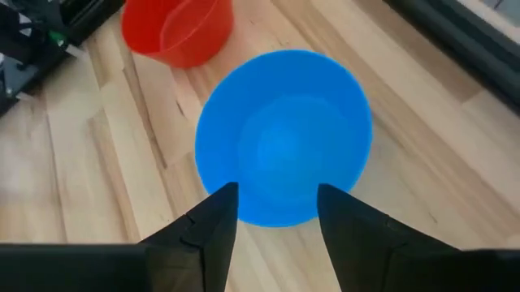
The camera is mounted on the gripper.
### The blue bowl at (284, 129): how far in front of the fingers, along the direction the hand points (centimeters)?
10.3

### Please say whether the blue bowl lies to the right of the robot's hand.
yes

